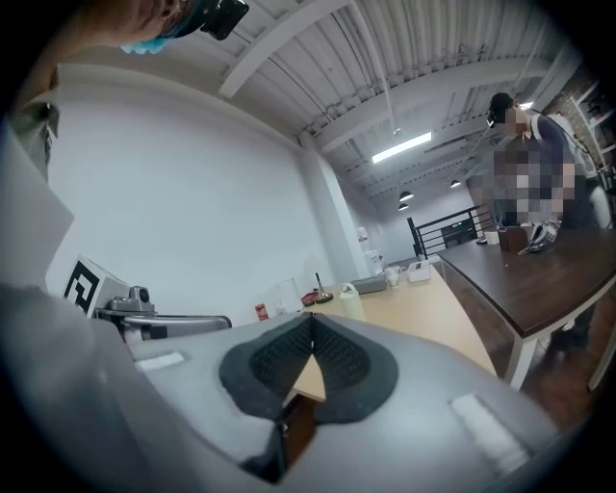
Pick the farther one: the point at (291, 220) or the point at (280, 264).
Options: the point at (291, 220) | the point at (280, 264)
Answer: the point at (291, 220)
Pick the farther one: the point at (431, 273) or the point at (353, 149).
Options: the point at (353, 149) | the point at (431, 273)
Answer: the point at (353, 149)
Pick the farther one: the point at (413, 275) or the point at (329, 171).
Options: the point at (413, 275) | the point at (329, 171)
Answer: the point at (329, 171)
